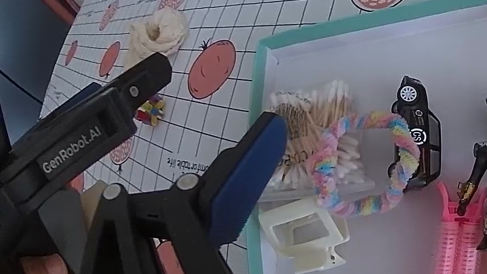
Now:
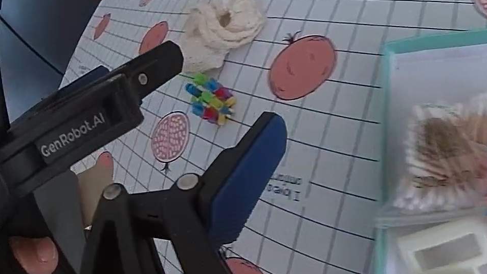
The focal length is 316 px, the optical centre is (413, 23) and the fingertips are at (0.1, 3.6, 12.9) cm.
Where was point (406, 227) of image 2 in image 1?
[266, 203]
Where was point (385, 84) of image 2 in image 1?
[257, 77]
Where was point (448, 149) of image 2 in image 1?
[294, 132]
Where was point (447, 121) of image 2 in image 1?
[298, 107]
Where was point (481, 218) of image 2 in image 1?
[314, 197]
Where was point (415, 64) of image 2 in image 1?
[293, 58]
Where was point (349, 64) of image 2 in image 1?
[244, 62]
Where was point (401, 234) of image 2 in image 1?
[263, 210]
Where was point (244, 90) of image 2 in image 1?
[171, 94]
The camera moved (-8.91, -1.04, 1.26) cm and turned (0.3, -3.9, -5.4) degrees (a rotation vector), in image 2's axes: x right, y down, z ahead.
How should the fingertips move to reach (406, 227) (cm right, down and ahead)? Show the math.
In image 1: (266, 203)
Lens distortion: too large to triangulate
Estimated depth ≈ 16.2 cm
Right of the camera ≈ -0.4 cm
Down from the camera ≈ 12.3 cm
Offset = (right, down, depth) − fingertips = (-0.4, 12.3, 16.2) − (0.1, 3.6, 12.9) = (-0.5, 8.7, 3.3) cm
Between the fingers? no
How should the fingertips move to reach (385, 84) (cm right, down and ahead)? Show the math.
In image 1: (257, 77)
Lens distortion: too large to triangulate
Estimated depth ≈ 21.5 cm
Right of the camera = (x − centre x) × depth / focal length = (385 − 413) × 21.5 / 316 = -1.9 cm
Down from the camera = (y − centre y) × depth / focal length = (84 − 23) × 21.5 / 316 = 4.2 cm
Offset = (right, down, depth) − fingertips = (-1.9, 4.2, 21.5) − (0.1, 3.6, 12.9) = (-2.0, 0.6, 8.6) cm
Between the fingers? no
